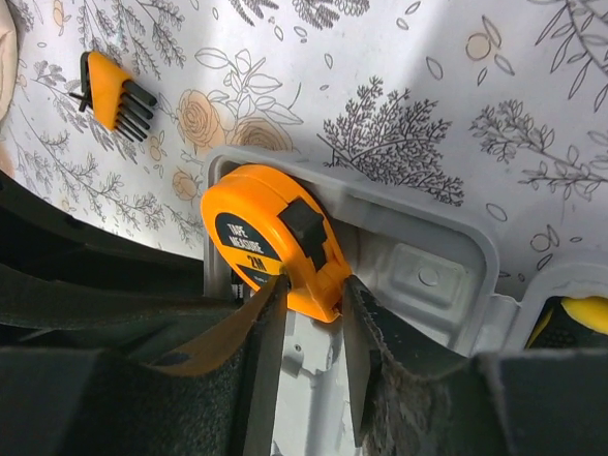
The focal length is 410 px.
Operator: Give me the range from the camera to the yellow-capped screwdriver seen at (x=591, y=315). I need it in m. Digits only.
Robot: 0.109
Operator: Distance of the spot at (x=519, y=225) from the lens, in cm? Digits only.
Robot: 12.9
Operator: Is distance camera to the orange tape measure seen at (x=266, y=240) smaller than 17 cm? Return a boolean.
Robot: true
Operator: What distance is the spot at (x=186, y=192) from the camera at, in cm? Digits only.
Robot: 22.1
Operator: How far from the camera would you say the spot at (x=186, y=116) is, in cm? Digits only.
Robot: 20.2
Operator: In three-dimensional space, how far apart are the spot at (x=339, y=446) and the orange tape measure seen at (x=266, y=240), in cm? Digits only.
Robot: 13.2
